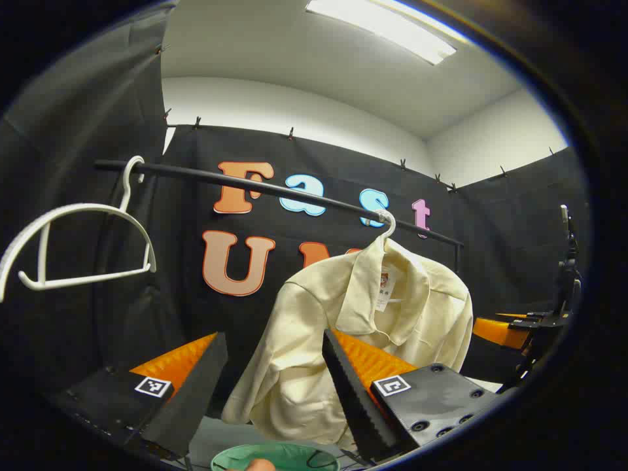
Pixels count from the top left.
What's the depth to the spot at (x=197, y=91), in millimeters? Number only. 1246
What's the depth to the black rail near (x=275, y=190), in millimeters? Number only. 282
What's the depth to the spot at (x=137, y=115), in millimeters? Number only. 405
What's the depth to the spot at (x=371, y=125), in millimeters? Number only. 2009
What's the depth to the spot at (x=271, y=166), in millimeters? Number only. 994
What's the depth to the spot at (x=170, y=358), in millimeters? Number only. 79
